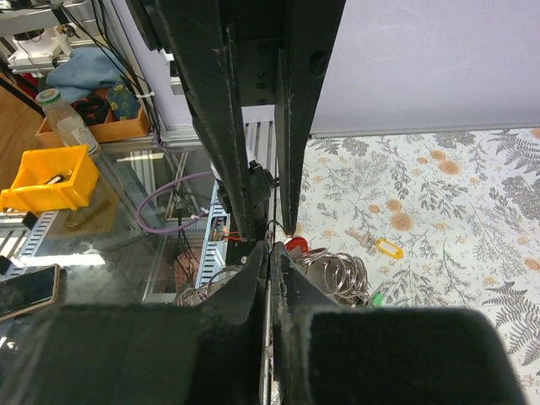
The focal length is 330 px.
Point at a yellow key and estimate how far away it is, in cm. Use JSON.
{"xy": [383, 245], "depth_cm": 57.5}
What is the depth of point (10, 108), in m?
1.958
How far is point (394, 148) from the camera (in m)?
0.728
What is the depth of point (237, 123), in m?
0.136
